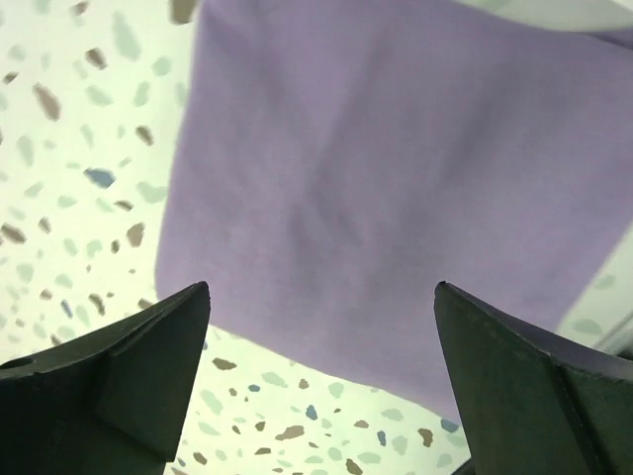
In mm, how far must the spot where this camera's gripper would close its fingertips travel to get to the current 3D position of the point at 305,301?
117

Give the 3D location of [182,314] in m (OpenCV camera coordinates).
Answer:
(-0.044, 0.022, 0.119)

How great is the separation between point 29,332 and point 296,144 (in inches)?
11.90

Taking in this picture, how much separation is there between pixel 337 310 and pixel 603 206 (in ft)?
0.53

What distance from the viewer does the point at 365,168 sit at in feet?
0.72

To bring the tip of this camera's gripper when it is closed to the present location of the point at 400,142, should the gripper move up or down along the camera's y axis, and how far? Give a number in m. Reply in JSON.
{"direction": "up", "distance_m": 0.072}

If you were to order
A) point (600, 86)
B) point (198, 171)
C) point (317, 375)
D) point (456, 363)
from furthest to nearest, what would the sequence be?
point (317, 375) → point (198, 171) → point (600, 86) → point (456, 363)

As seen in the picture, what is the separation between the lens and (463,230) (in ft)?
0.73

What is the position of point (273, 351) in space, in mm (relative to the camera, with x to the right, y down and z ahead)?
(-38, 80, 289)

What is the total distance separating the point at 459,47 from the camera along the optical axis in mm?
185

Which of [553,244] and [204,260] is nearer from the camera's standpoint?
[553,244]

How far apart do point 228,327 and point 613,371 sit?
0.26m

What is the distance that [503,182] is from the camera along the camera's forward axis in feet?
0.68

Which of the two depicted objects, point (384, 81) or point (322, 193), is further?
point (322, 193)

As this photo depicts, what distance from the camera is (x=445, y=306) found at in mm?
136

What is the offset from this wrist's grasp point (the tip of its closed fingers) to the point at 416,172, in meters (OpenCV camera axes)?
(0.052, -0.057, 0.064)

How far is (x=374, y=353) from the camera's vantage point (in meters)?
0.27

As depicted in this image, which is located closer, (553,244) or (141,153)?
(553,244)

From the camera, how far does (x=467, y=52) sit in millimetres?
185

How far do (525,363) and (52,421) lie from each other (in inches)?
3.52

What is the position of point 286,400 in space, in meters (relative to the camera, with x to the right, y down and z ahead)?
(-0.030, 0.124, 0.306)

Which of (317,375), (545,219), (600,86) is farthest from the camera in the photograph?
(317,375)

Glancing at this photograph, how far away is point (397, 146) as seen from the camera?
210 millimetres

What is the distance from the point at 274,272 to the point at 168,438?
0.15 meters

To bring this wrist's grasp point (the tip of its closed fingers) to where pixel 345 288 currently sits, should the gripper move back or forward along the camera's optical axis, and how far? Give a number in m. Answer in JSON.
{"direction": "forward", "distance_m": 0.104}

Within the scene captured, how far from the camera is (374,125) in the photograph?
20.8cm
